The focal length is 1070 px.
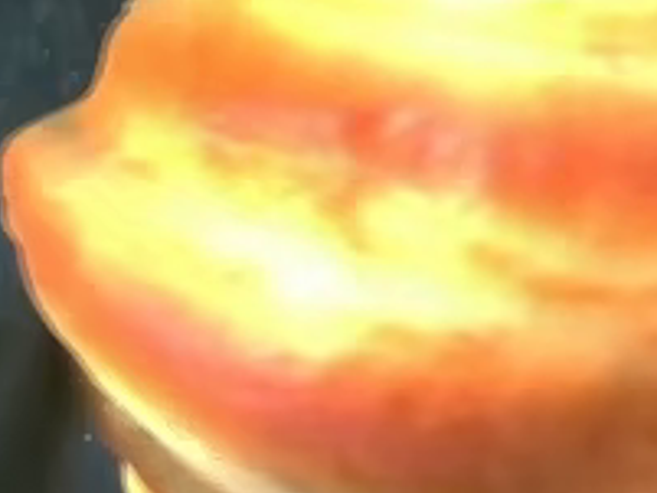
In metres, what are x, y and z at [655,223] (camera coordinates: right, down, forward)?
(0.026, -0.002, 0.084)

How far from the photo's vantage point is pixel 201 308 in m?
0.09

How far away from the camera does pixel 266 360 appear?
8.5 cm

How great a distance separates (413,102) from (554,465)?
0.104 ft

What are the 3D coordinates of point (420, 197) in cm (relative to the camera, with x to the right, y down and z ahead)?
(0.7, -0.4, 8.3)

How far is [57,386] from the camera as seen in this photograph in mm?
105

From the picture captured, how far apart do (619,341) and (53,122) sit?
5.5 cm

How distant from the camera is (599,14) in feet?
0.27

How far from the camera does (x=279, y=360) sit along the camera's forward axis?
0.09m

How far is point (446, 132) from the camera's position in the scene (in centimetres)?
8.2

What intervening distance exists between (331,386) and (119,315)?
0.065 feet

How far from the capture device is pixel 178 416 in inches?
3.53

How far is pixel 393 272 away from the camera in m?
0.08

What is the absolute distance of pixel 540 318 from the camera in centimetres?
8.4

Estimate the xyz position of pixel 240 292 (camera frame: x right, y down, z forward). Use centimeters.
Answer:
(-0.7, 0.4, 8.6)
